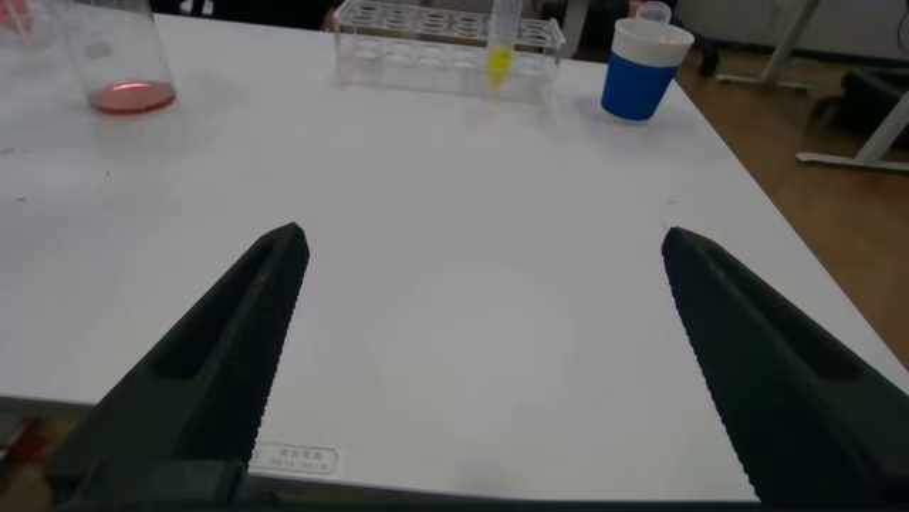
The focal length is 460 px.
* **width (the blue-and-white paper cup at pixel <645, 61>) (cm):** 6.6
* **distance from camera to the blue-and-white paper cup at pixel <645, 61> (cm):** 45.4
